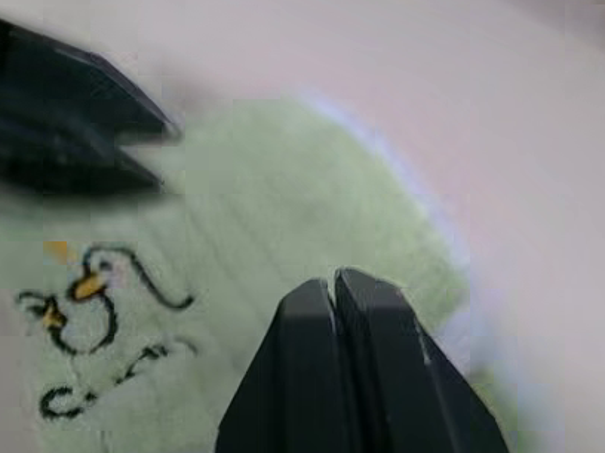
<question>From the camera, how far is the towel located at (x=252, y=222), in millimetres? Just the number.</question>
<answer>175</answer>
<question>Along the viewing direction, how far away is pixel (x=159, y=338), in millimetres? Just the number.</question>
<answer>141</answer>
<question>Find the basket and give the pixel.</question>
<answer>Not in the image.</answer>
